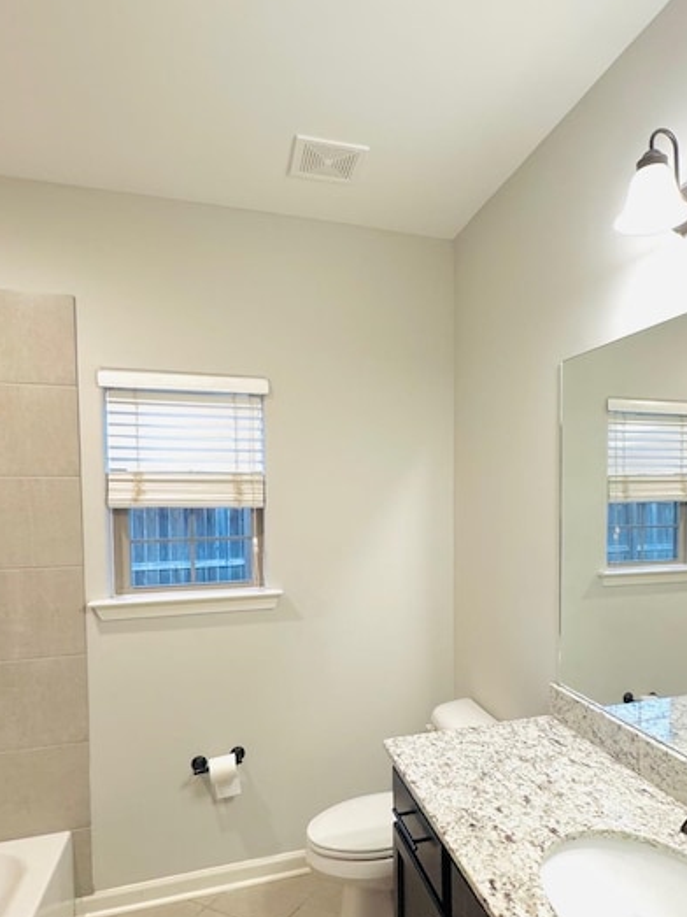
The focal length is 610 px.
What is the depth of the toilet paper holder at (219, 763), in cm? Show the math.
Endpoints: (191, 771), (245, 758)
Physical size ≈ 21.3 cm
Size in pixels = √((245 - 191)² + (771 - 758)²) = 56 px
Distance = focal length · physical size / size in pixels = 610 · 21.3 / 56 = 232.0 cm
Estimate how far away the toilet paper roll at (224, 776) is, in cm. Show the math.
Endpoints: (224, 753), (224, 800)
Physical size ≈ 17.9 cm
Size in pixels = 800 - 753 = 47 px
Distance = focal length · physical size / size in pixels = 610 · 17.9 / 47 = 232.3 cm
